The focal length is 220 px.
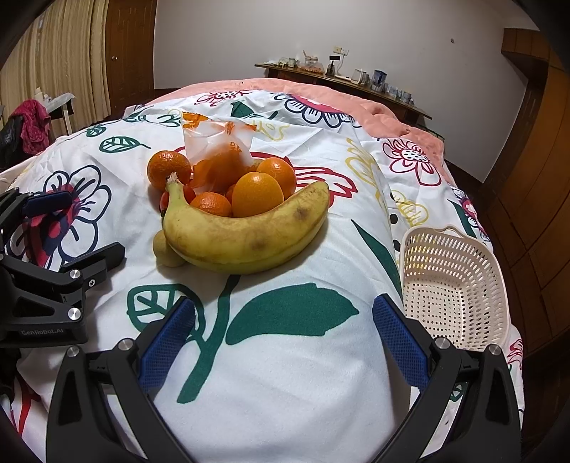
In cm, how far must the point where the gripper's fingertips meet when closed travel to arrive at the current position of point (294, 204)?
5.5

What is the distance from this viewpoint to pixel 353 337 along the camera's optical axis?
9.1 centimetres

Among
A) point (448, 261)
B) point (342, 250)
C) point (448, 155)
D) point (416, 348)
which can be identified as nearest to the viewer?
point (416, 348)

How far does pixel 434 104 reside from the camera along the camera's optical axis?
6.247 ft

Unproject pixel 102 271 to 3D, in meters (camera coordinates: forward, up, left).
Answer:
(0.098, -0.022, 0.110)

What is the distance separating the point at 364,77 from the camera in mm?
1846

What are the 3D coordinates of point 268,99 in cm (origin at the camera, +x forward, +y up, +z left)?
(45.6, 32.5, 3.7)

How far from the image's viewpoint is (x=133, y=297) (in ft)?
0.352

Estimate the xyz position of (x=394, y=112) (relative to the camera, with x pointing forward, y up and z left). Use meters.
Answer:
(1.870, 1.320, -1.191)

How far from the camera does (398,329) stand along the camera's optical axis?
78 millimetres

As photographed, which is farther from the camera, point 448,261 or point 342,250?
point 448,261

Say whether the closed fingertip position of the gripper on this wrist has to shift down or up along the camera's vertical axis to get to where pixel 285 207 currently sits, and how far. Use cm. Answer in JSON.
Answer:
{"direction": "up", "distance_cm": 5.2}

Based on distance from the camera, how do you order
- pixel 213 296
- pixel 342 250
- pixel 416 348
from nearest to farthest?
pixel 416 348 < pixel 213 296 < pixel 342 250

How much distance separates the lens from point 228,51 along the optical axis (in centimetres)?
222.9

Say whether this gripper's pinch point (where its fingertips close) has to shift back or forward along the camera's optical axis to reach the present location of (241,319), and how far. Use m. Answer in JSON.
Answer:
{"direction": "back", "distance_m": 0.033}

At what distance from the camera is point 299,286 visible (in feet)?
0.373

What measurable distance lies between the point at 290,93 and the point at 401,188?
0.776 m

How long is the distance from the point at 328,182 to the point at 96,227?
0.704ft

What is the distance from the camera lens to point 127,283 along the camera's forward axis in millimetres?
112

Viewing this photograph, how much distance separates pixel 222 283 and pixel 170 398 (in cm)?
6.9

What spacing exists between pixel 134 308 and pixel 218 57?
3.537 metres

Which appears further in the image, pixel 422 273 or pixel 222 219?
pixel 422 273

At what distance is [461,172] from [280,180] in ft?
11.338

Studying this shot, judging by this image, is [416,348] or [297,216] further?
[297,216]

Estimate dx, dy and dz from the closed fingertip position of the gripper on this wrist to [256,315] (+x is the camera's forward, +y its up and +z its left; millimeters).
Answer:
(-30, -2, 14)

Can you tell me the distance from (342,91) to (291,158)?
7.713 feet

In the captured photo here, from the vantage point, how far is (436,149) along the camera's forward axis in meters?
0.974
